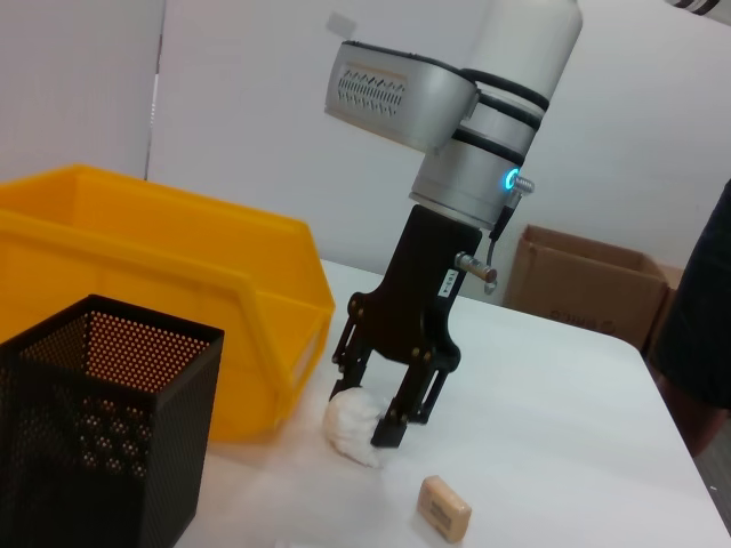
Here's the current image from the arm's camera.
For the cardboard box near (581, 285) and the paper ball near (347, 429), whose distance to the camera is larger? Of the cardboard box near (581, 285) and the paper ball near (347, 429), the more remote from the camera is the cardboard box.
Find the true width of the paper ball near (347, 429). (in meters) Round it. Side to side, the width of the paper ball near (347, 429) is about 0.04 m.
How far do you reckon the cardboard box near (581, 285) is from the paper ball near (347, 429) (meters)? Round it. Between the cardboard box near (581, 285) and the paper ball near (347, 429), the distance is 2.26 m.
